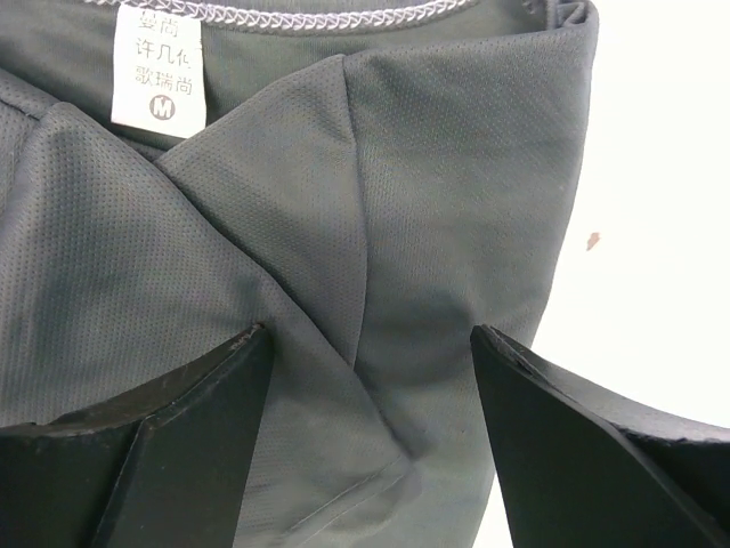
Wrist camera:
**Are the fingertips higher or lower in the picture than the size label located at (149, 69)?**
lower

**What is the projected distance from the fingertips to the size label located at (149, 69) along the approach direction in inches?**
1.6 in

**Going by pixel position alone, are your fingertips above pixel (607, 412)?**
yes

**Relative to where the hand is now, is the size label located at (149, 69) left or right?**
left

